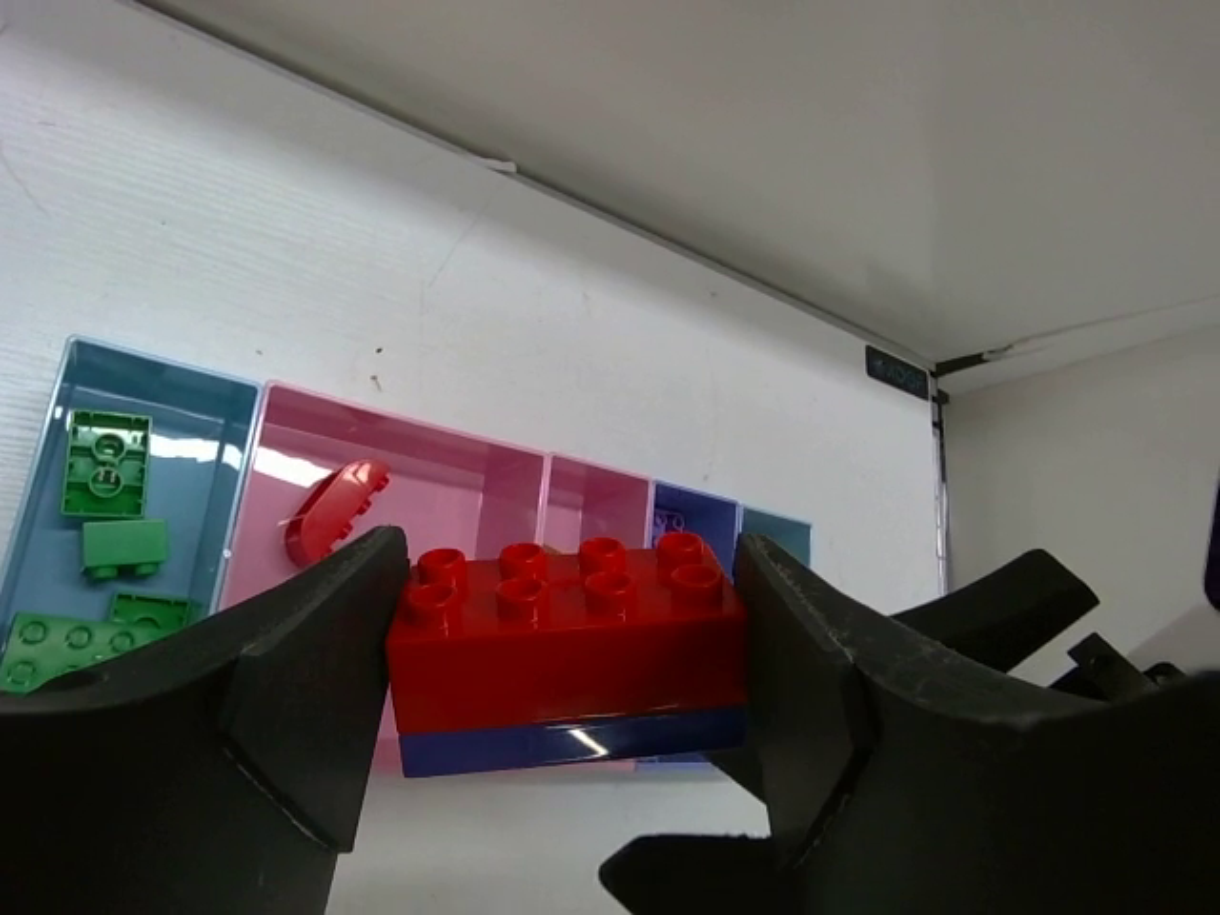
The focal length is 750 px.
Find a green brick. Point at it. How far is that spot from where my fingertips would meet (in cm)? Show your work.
Where the fingertips would meet: pixel (568, 549), depth ≈ 14.9 cm
Green brick: pixel (107, 443), depth ≈ 33.7 cm
Ahead = object depth - fingertip depth = 33.7 - 14.9 = 18.8 cm
Right of the fingertips ≈ -21.7 cm
Down from the fingertips ≈ -2.7 cm
Distance = √(ahead² + right² + down²) = √(18.8² + (-21.7)² + (-2.7)²) = 28.8 cm
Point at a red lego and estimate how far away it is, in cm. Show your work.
Pixel: (527, 637)
Edge pixels: (386, 645), (744, 615)
Size in the image = √((744 - 386)² + (645 - 615)²) = 359 px
True size ≈ 6.2 cm
Distance = focal length · true size / size in the image = 750 · 6.2 / 359 = 13.0 cm
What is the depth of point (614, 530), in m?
0.470
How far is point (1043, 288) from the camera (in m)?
0.660
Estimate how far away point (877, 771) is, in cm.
7.0
